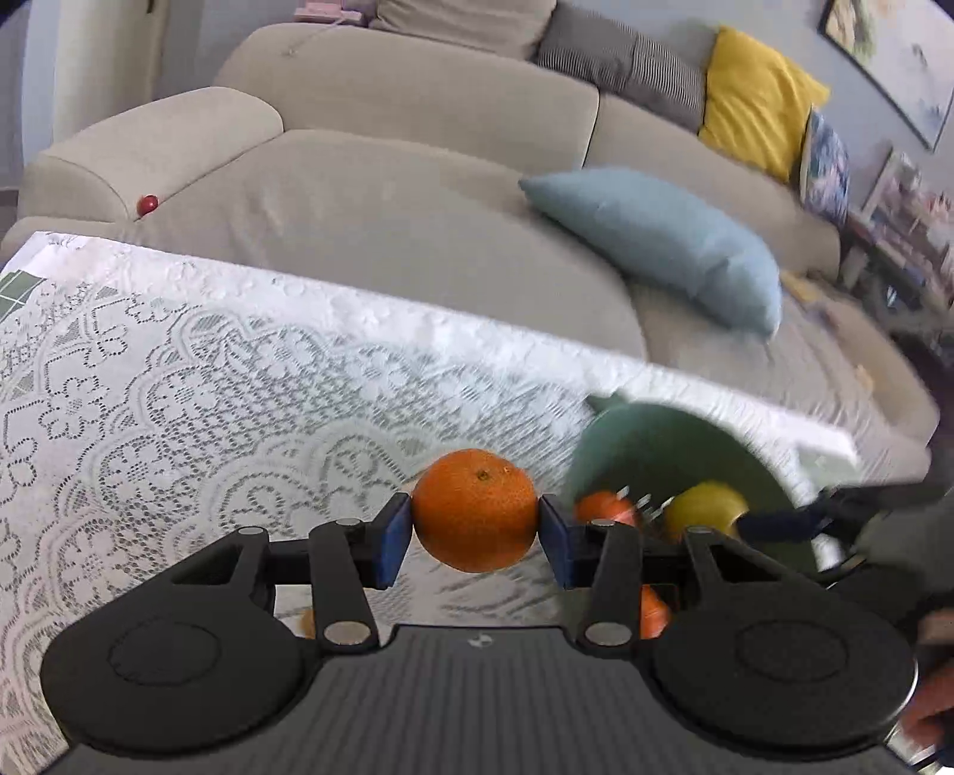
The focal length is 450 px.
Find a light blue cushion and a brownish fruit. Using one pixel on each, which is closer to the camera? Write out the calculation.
Light blue cushion: pixel (657, 232), depth ≈ 58.2 cm
Brownish fruit: pixel (471, 504), depth ≈ 13.6 cm
Compare the depths: 13.6 < 58.2
Answer: brownish fruit
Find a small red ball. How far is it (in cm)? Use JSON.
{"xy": [147, 202], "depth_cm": 46.6}
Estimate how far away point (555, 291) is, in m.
0.532
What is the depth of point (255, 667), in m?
0.048
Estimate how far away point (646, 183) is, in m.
0.659
